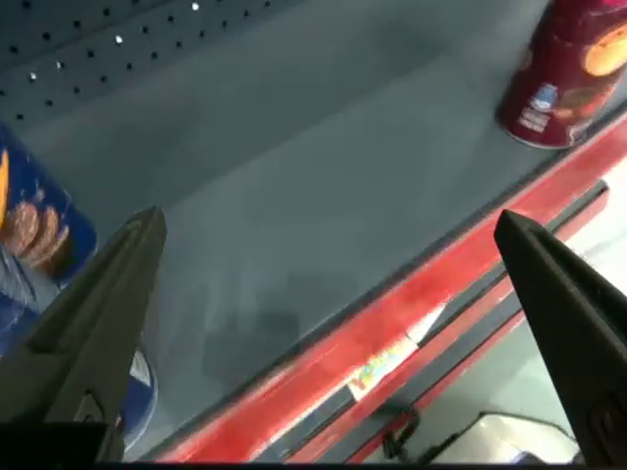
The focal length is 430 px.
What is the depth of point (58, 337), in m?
0.08
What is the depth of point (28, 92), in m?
0.34
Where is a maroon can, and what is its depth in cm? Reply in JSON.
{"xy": [593, 33], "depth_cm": 25.0}
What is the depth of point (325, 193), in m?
0.31
